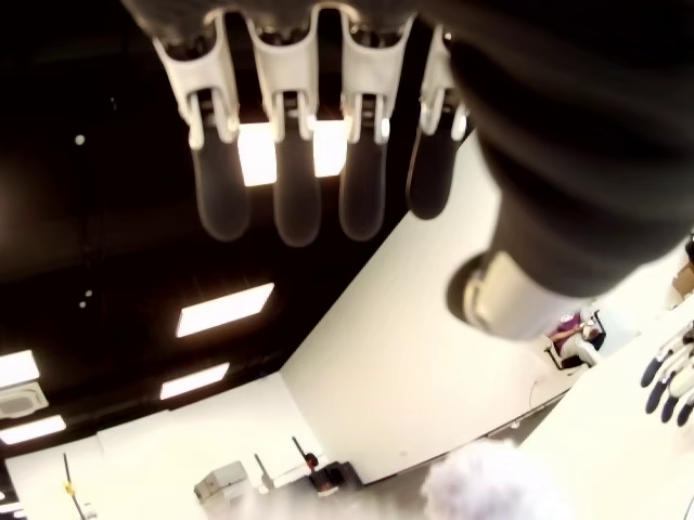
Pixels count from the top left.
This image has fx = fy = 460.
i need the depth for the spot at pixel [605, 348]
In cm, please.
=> around 274.5cm
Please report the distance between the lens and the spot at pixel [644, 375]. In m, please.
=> around 0.283m
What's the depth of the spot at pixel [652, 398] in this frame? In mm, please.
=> around 275mm
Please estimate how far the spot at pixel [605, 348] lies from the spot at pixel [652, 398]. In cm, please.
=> around 299.1cm
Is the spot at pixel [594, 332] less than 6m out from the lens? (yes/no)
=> yes
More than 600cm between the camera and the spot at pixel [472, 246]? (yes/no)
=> no
